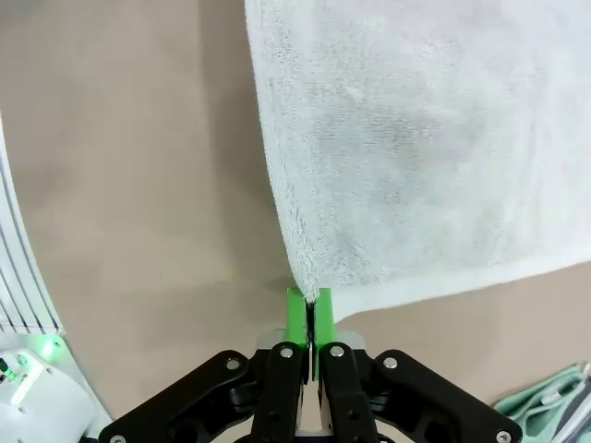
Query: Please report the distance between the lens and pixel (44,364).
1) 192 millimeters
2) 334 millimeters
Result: 2
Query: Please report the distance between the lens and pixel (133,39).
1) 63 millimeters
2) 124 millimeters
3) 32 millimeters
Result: 2
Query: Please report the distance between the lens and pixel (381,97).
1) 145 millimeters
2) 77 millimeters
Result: 1
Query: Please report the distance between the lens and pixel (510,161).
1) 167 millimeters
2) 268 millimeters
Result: 1
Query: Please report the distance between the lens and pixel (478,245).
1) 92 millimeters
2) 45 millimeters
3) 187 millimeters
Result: 3
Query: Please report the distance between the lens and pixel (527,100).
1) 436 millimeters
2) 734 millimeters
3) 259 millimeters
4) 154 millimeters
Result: 4
